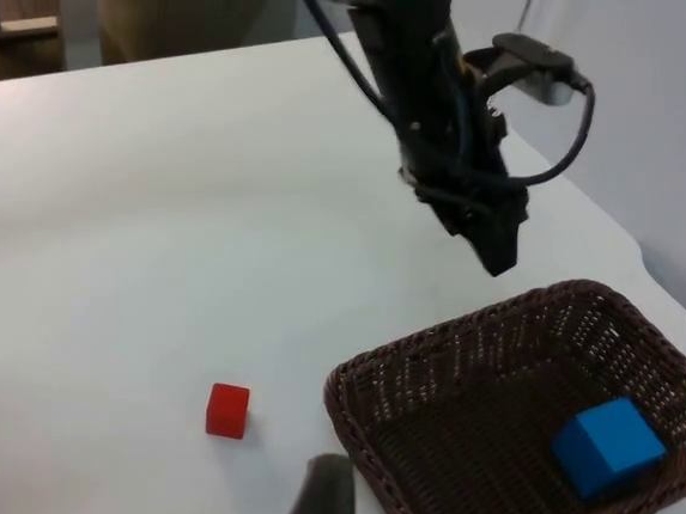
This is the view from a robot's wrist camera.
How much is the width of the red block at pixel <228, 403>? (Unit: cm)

3.0 cm.

